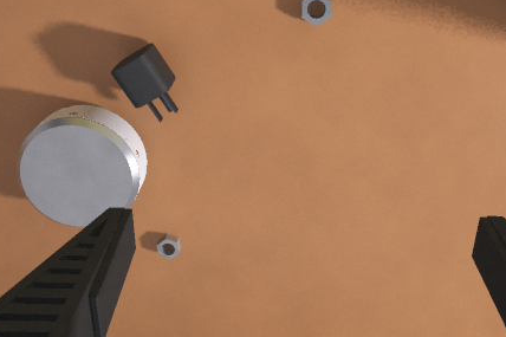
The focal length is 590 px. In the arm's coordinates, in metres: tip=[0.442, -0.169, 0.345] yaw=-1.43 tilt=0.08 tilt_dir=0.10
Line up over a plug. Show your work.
Plug: at (146, 79)
Where the gripper would land: (283, 27)
Offset right in the image ~ -0.089 m
Offset up in the image ~ -0.029 m
Image right, in the arm's axes = (cos(yaw), sin(yaw)) = (cos(-1.43), sin(-1.43)) = (0.140, -0.990)
Image up, in the arm's axes = (-sin(yaw), cos(yaw)) = (0.990, 0.140)
Move = offset right * image right + offset up * image up = -0.089 * (0.140, -0.990) + (-0.029) * (0.990, 0.140) = (-0.041, 0.084) m
Goal = tip + move = (0.442, -0.169) + (-0.041, 0.084) = (0.401, -0.085) m
Length of the move = sqrt((-0.041)**2 + 0.084**2) = 0.093 m
Lined up to begin with (within 0.02 m)? 0.093 >= 0.02, so no
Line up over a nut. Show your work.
Nut: at (320, 17)
Where the gripper would land: (283, 27)
Offset right in the image ~ 0.025 m
Offset up in the image ~ 0.010 m
Image right, in the arm's axes = (cos(yaw), sin(yaw)) = (cos(-1.43), sin(-1.43)) = (0.140, -0.990)
Image up, in the arm's axes = (-sin(yaw), cos(yaw)) = (0.990, 0.140)
Move = offset right * image right + offset up * image up = 0.025 * (0.140, -0.990) + 0.010 * (0.990, 0.140) = (0.013, -0.023) m
Goal = tip + move = (0.442, -0.169) + (0.013, -0.023) = (0.455, -0.192) m
Length of the move = sqrt(0.013**2 + (-0.023)**2) = 0.026 m
Lined up to begin with (within 0.02 m)? 0.026 >= 0.02, so no
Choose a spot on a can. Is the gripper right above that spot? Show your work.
Can: at (80, 164)
Where the gripper would land: (283, 27)
Offset right in the image ~ -0.136 m
Offset up in the image ~ -0.090 m
Image right, in the arm's axes = (cos(yaw), sin(yaw)) = (cos(-1.43), sin(-1.43)) = (0.140, -0.990)
Image up, in the arm's axes = (-sin(yaw), cos(yaw)) = (0.990, 0.140)
Move = offset right * image right + offset up * image up = -0.136 * (0.140, -0.990) + (-0.090) * (0.990, 0.140) = (-0.108, 0.122) m
Goal = tip + move = (0.442, -0.169) + (-0.108, 0.122) = (0.334, -0.047) m
Length of the move = sqrt((-0.108)**2 + 0.122**2) = 0.163 m
Lined up (within 0.02 m)? 0.163 >= 0.02, so no
